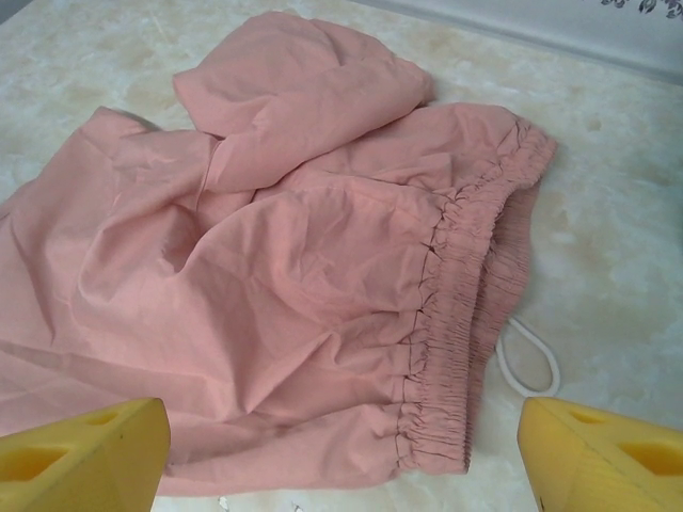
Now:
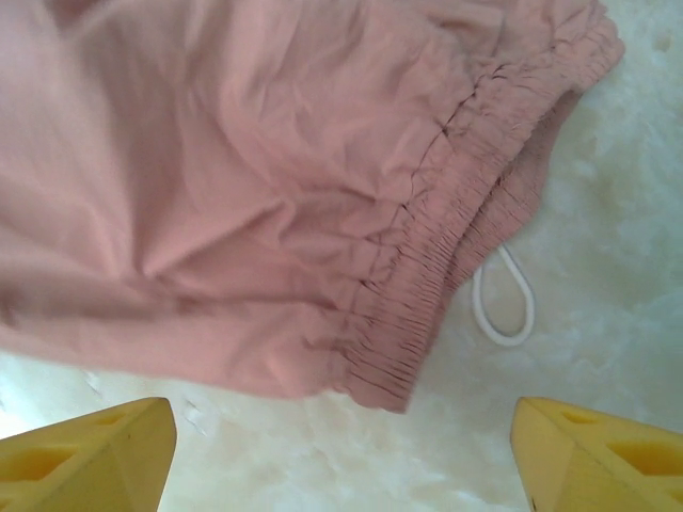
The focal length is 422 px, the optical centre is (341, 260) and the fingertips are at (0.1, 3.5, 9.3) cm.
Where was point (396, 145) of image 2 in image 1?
[400, 269]
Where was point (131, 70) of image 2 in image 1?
[216, 279]
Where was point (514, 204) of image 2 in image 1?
[506, 283]
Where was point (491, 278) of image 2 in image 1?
[511, 346]
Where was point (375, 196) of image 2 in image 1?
[396, 310]
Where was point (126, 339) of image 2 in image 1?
[245, 465]
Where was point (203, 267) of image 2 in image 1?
[287, 397]
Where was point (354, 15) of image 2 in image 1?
[344, 197]
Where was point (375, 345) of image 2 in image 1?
[428, 423]
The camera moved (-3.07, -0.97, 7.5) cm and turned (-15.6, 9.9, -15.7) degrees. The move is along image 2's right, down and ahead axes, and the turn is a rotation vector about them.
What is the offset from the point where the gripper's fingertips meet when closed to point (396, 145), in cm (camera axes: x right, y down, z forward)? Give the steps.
Match in image 1: (400, 269)
Lens distortion: small
Corrected for the turn = (400, 269) rotated by (15.6, -9.9, 15.7) degrees = (339, 160)
Disparity in x = 339 - 396 = -57 px
Pixels from centre = 339 - 341 = -2 px
Depth = (focal length * move right - pixels from centre * move ahead) / disparity = (422 * (-3.07) - (-2) * 7.5) / (-57) = (-1295.54 - (-15)) / (-57) = -1280.54 / (-57) = 22.5 cm
Right of the camera = (x - centre x) * depth / focal length = (396 - 341) * 22.5 / 422 = 2.9 cm
Down from the camera = (y - centre y) * depth / focal length = (145 - 260) * 22.5 / 422 = -6.1 cm
Offset = (right, down, depth) - fingertips = (2.9, -6.1, 22.5) - (0.1, 3.5, 9.3) = (2.8, -9.6, 13.2) cm
Between the fingers? no
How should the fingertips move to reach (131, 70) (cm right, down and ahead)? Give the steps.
Match in image 1: (216, 279)
Lens distortion: small
Corrected for the turn = (216, 279) rotated by (15.6, -9.9, 15.7) degrees = (142, 111)
Disparity in y = 111 - 70 = 41 px
Pixels from centre = 111 - 260 = -149 px
Depth = (focal length * move down - pixels from centre * move ahead) / disparity = (422 * (-0.97) - (-149) * 7.5) / 41 = (-409.34 - (-1117.5)) / 41 = 708.16 / 41 = 17.3 cm
Right of the camera = (x - centre x) * depth / focal length = (131 - 341) * 17.3 / 422 = -8.6 cm
Down from the camera = (y - centre y) * depth / focal length = (70 - 260) * 17.3 / 422 = -7.8 cm
Offset = (right, down, depth) - fingertips = (-8.6, -7.8, 17.3) - (0.1, 3.5, 9.3) = (-8.7, -11.3, 8.0) cm
Between the fingers? no
